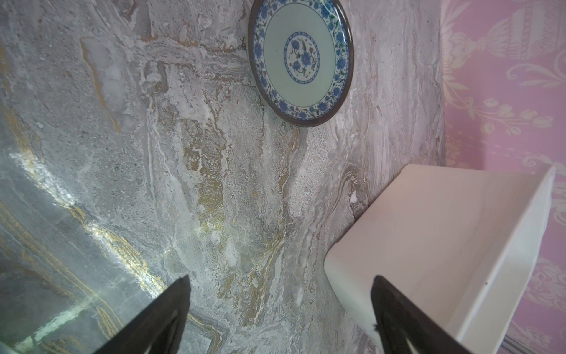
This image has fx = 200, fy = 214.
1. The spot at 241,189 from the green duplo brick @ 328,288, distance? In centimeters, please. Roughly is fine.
Green duplo brick not found
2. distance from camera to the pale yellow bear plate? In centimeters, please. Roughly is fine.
Not in the image
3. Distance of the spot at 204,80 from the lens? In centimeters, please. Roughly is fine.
20
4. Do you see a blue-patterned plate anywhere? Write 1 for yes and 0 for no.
1
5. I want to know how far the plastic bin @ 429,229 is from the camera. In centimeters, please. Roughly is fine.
27
